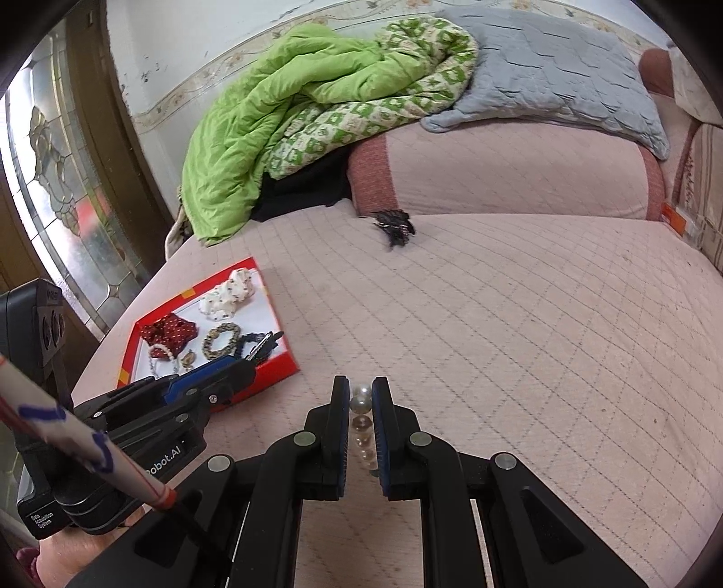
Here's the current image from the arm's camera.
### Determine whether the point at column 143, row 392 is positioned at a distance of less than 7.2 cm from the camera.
no

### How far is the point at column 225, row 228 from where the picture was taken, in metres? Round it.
0.58 m

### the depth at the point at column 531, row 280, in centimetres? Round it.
30 cm

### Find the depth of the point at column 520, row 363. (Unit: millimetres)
232 mm

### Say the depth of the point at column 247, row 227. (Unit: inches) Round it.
24 in

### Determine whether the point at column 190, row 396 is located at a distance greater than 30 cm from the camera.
no

